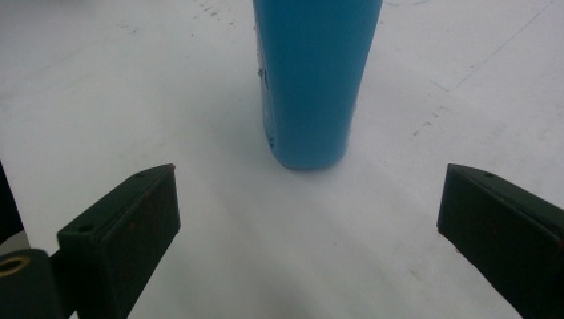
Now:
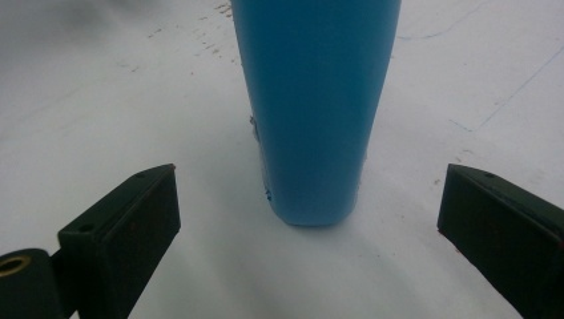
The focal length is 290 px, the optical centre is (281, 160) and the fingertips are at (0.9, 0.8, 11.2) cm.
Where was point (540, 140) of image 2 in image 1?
[506, 99]
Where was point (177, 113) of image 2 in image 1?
[181, 74]
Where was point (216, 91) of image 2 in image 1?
[217, 53]
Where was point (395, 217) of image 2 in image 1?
[380, 162]
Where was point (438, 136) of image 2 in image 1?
[419, 94]
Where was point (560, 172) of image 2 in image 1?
[519, 127]
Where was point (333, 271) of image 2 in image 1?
[328, 215]
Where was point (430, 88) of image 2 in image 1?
[414, 52]
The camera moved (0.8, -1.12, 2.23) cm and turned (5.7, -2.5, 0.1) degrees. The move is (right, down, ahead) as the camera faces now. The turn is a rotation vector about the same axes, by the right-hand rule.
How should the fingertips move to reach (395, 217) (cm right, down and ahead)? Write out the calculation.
Same point in image 1: (380, 162)
Lens distortion: small
Without the rotation = (380, 162) rotated by (-5.7, 2.5, -0.1) degrees = (395, 191)
Parallax in y = 191 - 217 = -26 px
Pixels from centre = 191 - 160 = 31 px
Depth = (focal length * move down - pixels from centre * move ahead) / parallax = (290 * (-1.12) - 31 * 2.23) / (-26) = (-324.8 - 69.13) / (-26) = -393.93 / (-26) = 15.2 cm
Right of the camera = (x - centre x) * depth / focal length = (395 - 281) * 15.2 / 290 = 6.0 cm
Down from the camera = (y - centre y) * depth / focal length = (217 - 160) * 15.2 / 290 = 3.0 cm
Offset = (right, down, depth) - fingertips = (6.0, 3.0, 15.2) - (0.9, 0.8, 11.2) = (5.1, 2.2, 4.0) cm
Between the fingers? no
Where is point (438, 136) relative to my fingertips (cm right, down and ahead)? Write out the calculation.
Same point in image 1: (419, 94)
Lens distortion: small
Without the rotation = (419, 94) rotated by (-5.7, 2.5, -0.1) degrees = (432, 122)
Parallax in y = 122 - 136 = -14 px
Pixels from centre = 122 - 160 = -38 px
Depth = (focal length * move down - pixels from centre * move ahead) / parallax = (290 * (-1.12) - (-38) * 2.23) / (-14) = (-324.8 - (-84.74)) / (-14) = -240.06 / (-14) = 17.1 cm
Right of the camera = (x - centre x) * depth / focal length = (438 - 281) * 17.1 / 290 = 9.3 cm
Down from the camera = (y - centre y) * depth / focal length = (136 - 160) * 17.1 / 290 = -1.4 cm
Offset = (right, down, depth) - fingertips = (9.3, -1.4, 17.1) - (0.9, 0.8, 11.2) = (8.4, -2.2, 5.9) cm
Between the fingers? no
